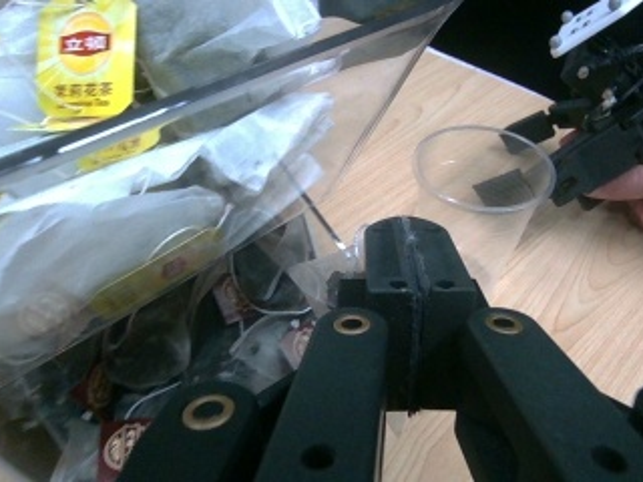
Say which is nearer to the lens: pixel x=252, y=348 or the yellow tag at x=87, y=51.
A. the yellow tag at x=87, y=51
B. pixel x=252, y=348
A
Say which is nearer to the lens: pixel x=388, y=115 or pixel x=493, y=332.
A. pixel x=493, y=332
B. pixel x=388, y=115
A
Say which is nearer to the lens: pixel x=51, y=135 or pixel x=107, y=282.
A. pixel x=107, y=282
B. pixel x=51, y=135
A
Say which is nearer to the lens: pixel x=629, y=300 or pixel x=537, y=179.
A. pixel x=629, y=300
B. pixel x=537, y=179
B
